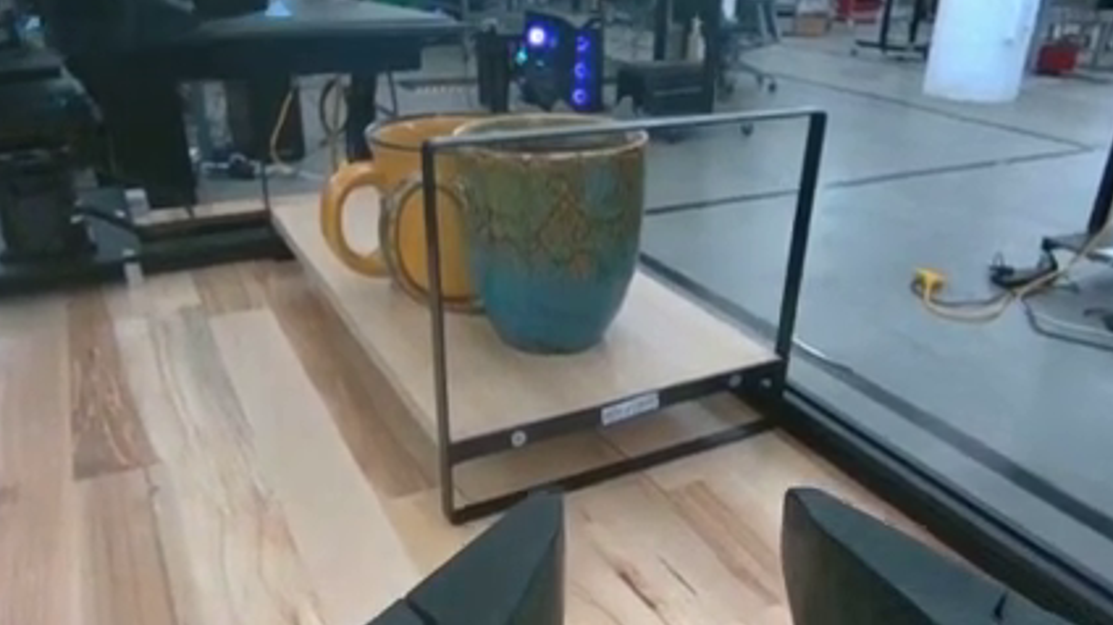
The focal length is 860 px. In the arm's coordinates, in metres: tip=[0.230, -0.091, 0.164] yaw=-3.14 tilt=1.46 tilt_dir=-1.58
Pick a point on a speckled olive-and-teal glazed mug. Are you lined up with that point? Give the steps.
Speckled olive-and-teal glazed mug: at (552, 193)
Where the gripper would land if lowered vertically: below the image
Offset right in the image ≈ -0.027 m
Offset up in the image ≈ 0.321 m
Image right, in the arm's axes = (cos(yaw), sin(yaw)) = (cos(-3.14), sin(-3.14)) = (-1.000, -0.002)
Image up, in the arm's axes = (-sin(yaw), cos(yaw)) = (0.002, -1.000)
Move = offset right · image right + offset up · image up = -0.027 · (-1.000, -0.002) + 0.321 · (0.002, -1.000) = (0.028, -0.321) m
New position = tip + move = (0.230, -0.091) + (0.028, -0.321) = (0.258, -0.412) m
Length of the move = √(0.028² + (-0.321)²) = 0.322 m
Lined up (within 0.02 m)? 0.322 ≥ 0.02, so no
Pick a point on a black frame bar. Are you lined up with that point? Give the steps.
Black frame bar: at (762, 379)
Where the gripper would land if lowered vertically: below the image
Offset right in the image ≈ 0.097 m
Offset up in the image ≈ 0.341 m
Image right, in the arm's axes = (cos(yaw), sin(yaw)) = (cos(-3.14), sin(-3.14)) = (-1.000, -0.002)
Image up, in the arm's axes = (-sin(yaw), cos(yaw)) = (0.002, -1.000)
Move = offset right · image right + offset up · image up = 0.097 · (-1.000, -0.002) + 0.341 · (0.002, -1.000) = (-0.096, -0.341) m
New position = tip + move = (0.230, -0.091) + (-0.096, -0.341) = (0.134, -0.432) m
Length of the move = √((-0.096)² + (-0.341)²) = 0.354 m
Lined up (within 0.02 m)? 0.354 ≥ 0.02, so no
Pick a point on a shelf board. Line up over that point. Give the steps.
Shelf board: at (670, 345)
Where the gripper would land if lowered vertically: below the image
Offset right in the image ≈ 0.045 m
Offset up in the image ≈ 0.356 m
Image right, in the arm's axes = (cos(yaw), sin(yaw)) = (cos(-3.14), sin(-3.14)) = (-1.000, -0.002)
Image up, in the arm's axes = (-sin(yaw), cos(yaw)) = (0.002, -1.000)
Move = offset right · image right + offset up · image up = 0.045 · (-1.000, -0.002) + 0.356 · (0.002, -1.000) = (-0.044, -0.356) m
New position = tip + move = (0.230, -0.091) + (-0.044, -0.356) = (0.186, -0.447) m
Length of the move = √((-0.044)² + (-0.356)²) = 0.359 m
Lined up to begin with (within 0.02 m)? 0.359 ≥ 0.02, so no
